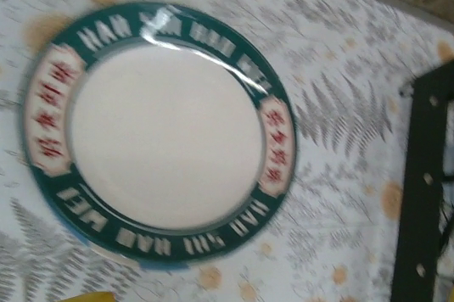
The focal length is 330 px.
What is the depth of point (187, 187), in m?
0.27
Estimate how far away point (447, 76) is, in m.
0.37
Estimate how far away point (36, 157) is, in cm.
20.6
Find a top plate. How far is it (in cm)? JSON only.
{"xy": [159, 134], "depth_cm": 26.1}
